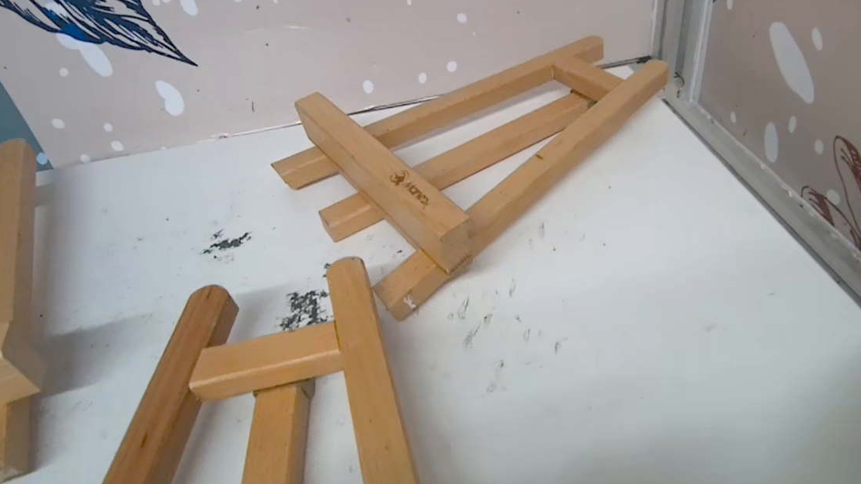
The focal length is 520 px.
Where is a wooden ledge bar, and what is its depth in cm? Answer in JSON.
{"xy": [292, 357], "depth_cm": 22.8}
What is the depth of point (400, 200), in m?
0.274
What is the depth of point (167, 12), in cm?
41.4
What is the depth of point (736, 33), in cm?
43.7
